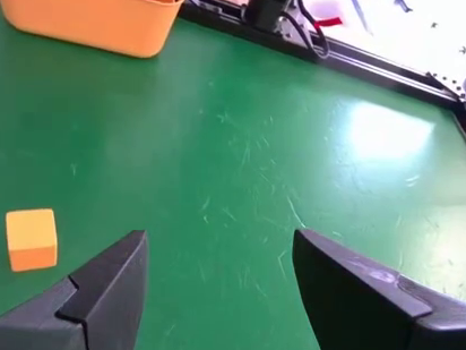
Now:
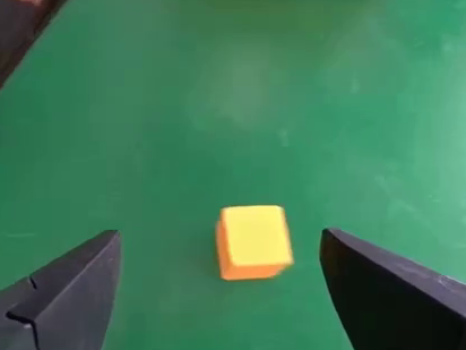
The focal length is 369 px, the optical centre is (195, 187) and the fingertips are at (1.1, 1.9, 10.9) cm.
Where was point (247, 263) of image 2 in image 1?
[24, 248]
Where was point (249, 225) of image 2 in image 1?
[28, 223]
